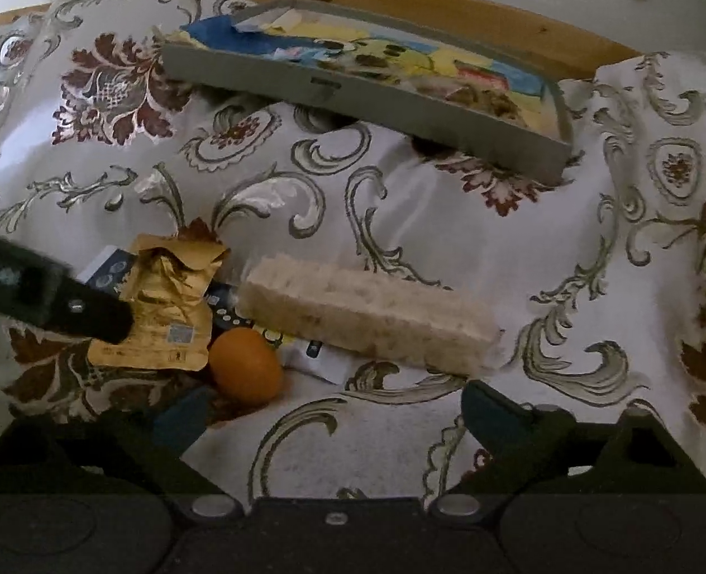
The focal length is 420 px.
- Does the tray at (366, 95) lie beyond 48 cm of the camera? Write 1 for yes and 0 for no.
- 0
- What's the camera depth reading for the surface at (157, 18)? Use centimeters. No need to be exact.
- 36 cm
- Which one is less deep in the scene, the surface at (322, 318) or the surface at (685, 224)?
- the surface at (322, 318)
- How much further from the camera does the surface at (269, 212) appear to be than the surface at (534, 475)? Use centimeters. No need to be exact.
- 18 cm
